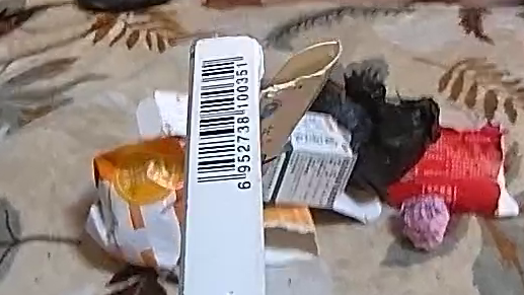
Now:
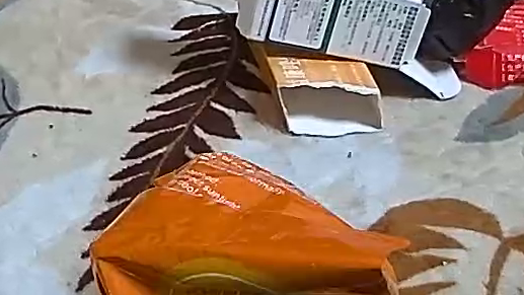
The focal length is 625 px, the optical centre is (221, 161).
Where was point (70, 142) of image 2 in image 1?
[65, 269]
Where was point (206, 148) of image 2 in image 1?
[173, 278]
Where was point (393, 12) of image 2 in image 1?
[329, 165]
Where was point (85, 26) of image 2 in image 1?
[74, 161]
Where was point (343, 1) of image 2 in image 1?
[290, 161]
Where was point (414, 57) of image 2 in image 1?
[346, 195]
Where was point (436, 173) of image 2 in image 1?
out of view
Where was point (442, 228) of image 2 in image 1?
out of view
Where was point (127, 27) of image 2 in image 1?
hidden
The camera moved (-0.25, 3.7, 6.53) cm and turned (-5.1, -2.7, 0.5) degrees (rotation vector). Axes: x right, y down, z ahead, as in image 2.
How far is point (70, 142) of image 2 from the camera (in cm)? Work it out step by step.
In image 1: (65, 269)
Lens distortion: too large to triangulate
Estimated depth ≈ 25.9 cm
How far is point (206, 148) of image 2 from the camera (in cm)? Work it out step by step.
In image 1: (173, 278)
Lens distortion: small
With the camera's turn undone = (173, 278) rotated by (5.1, 2.7, -0.5) degrees = (204, 221)
Disparity in y = 221 - 148 = 73 px
Pixels from centre = 221 - 161 = 60 px
Depth = (focal length * move down - pixels from centre * move ahead) / disparity = (625 * 3.7 - 60 * 6.53) / 73 = (2312.5 - 391.8) / 73 = 1920.7 / 73 = 26.3 cm
